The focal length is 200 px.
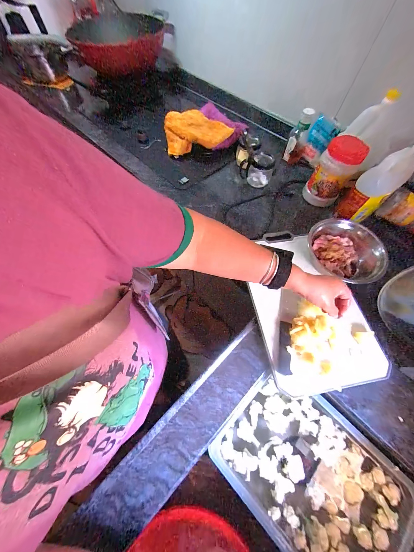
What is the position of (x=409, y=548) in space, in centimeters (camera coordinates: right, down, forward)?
(33.6, 45.1, 33.4)

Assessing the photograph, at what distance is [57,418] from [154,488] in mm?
315

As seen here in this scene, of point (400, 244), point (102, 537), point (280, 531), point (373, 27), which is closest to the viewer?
point (102, 537)

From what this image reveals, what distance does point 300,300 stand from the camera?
0.483 meters

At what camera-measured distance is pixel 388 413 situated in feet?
1.312

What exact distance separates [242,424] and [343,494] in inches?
7.99

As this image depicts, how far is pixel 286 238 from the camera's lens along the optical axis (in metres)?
0.584

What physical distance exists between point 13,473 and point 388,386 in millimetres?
589

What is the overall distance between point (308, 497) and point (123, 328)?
0.476 meters

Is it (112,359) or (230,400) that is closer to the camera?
(112,359)

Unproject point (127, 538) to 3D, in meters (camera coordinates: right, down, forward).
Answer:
(-0.125, 0.416, 0.318)

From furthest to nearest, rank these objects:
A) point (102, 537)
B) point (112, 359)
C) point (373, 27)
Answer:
1. point (373, 27)
2. point (102, 537)
3. point (112, 359)

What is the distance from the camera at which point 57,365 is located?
0.156 meters

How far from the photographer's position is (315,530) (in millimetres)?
357

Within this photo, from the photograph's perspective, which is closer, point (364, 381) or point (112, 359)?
point (112, 359)

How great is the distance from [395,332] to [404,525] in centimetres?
32.8

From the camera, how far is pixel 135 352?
0.823 feet

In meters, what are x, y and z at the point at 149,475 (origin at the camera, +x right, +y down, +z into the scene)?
(-0.103, 0.354, 0.358)

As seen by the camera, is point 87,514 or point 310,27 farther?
point 310,27

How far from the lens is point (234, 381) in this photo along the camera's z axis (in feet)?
1.392

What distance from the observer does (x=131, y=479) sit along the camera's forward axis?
0.355 metres

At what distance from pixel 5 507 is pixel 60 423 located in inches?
2.18

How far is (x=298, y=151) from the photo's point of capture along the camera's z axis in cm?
74.2
